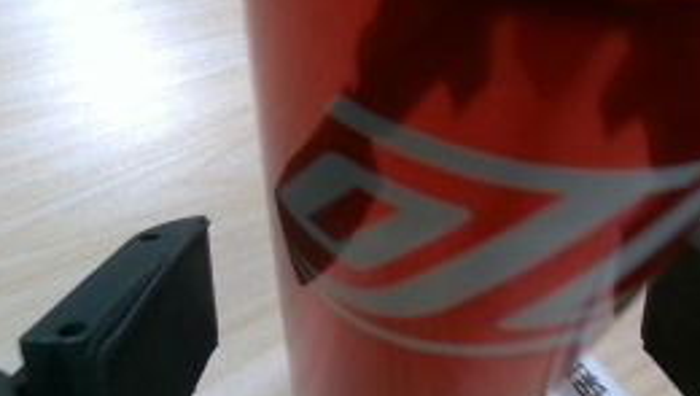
How much distance separates the camera from the spot at (154, 60)? (in mm) Roughly is fine. Answer in JSON. Answer: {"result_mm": 240}
What distance separates the spot at (243, 149) from the camera? (in mm) Roughly is fine. Answer in JSON. Answer: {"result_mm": 211}
Which of the spot at (82, 136) and the spot at (609, 389) is the camera farther from? Answer in JSON. Answer: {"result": "spot at (82, 136)"}
Looking at this photo, would you say the spot at (125, 219) is nearer to the camera than the spot at (65, 4)? Answer in JSON. Answer: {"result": true}
